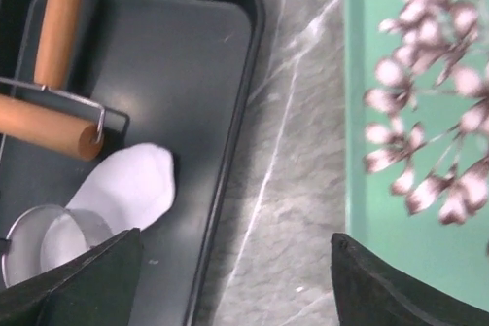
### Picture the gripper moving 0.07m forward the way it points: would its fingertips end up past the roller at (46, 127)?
no

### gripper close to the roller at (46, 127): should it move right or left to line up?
left

